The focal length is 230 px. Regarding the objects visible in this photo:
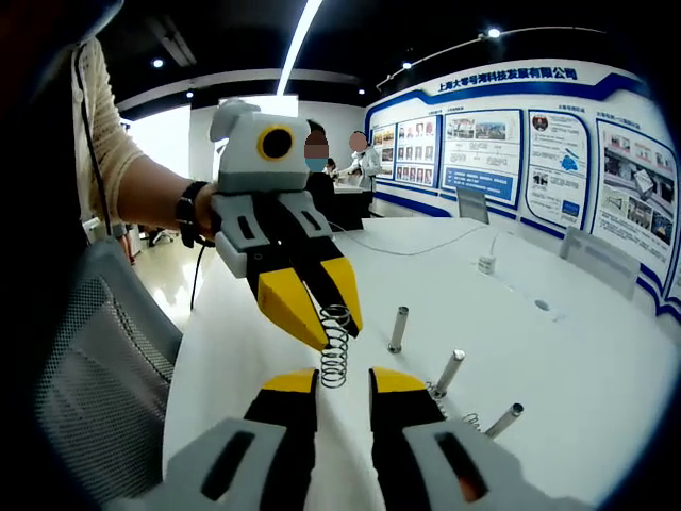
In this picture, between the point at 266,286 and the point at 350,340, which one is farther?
the point at 350,340

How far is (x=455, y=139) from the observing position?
7.265 ft

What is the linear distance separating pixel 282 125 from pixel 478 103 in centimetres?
278.5

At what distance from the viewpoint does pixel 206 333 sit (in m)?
0.243

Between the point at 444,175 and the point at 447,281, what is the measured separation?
2.700 meters

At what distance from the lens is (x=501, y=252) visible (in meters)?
0.586

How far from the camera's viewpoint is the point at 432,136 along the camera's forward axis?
2.572 metres

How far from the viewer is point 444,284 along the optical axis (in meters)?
0.392

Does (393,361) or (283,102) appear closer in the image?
(393,361)

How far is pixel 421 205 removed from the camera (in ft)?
10.254

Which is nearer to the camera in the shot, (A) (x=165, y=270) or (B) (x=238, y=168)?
(B) (x=238, y=168)

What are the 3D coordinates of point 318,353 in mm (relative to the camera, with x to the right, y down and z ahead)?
(-29, 100, 234)

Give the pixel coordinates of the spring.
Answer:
(335, 352)

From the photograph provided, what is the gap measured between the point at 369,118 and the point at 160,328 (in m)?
5.022

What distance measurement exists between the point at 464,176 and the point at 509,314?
2533mm

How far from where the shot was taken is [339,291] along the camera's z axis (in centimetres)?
12.3

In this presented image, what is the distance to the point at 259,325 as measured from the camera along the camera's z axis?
0.272m

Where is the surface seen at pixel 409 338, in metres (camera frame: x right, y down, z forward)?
(0.080, 0.093, 0.262)
